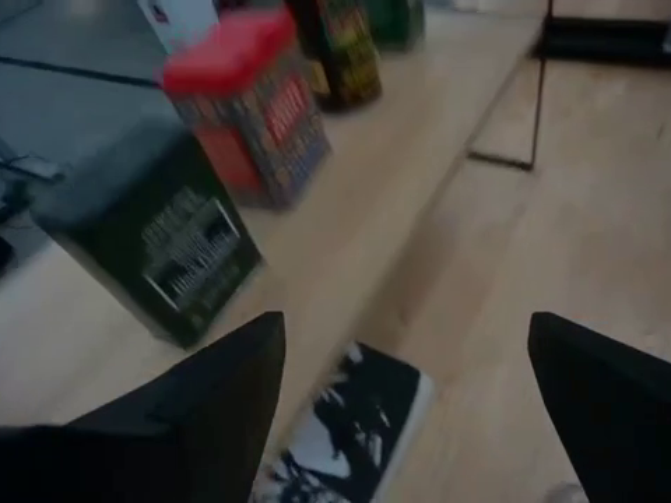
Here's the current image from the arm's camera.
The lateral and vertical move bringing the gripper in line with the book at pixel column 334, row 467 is 3.1 centimeters left and 16.1 centimeters down.
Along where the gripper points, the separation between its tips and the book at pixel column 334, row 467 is 11.9 centimeters.
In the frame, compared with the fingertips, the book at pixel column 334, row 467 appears lower.
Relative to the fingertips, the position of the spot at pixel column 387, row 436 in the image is lower.
